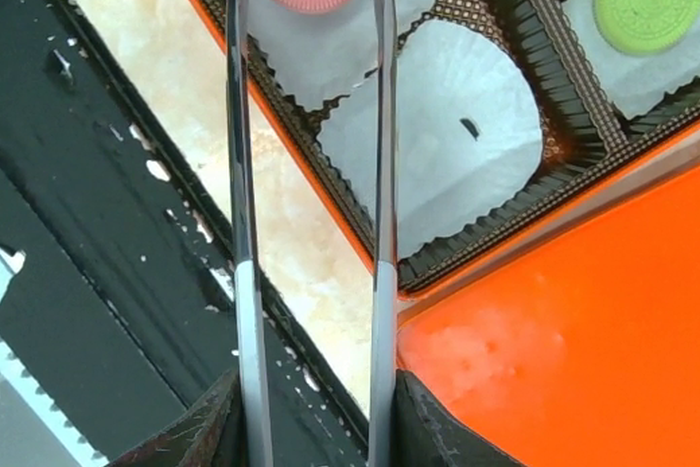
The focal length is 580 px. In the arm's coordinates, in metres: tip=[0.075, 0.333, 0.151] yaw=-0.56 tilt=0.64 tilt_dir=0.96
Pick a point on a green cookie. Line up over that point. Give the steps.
Green cookie: pixel (646, 4)
Spot straight below the gripper: (318, 278)
Error right in the image ≈ 0.138 m
Error up in the image ≈ 0.122 m
Image right, in the arm's axes = (cos(yaw), sin(yaw)) = (cos(-0.56), sin(-0.56)) = (0.847, -0.531)
Image up, in the arm's axes = (-sin(yaw), cos(yaw)) = (0.531, 0.847)
Move = error right · image right + error up · image up = 0.138 · (0.847, -0.531) + 0.122 · (0.531, 0.847) = (0.182, 0.030) m
Goal = tip + move = (0.075, 0.333) + (0.182, 0.030) = (0.257, 0.363) m
Distance to move = √(0.182² + 0.030²) = 0.184 m
Lined up to begin with (within 0.02 m)? 0.184 ≥ 0.02, so no
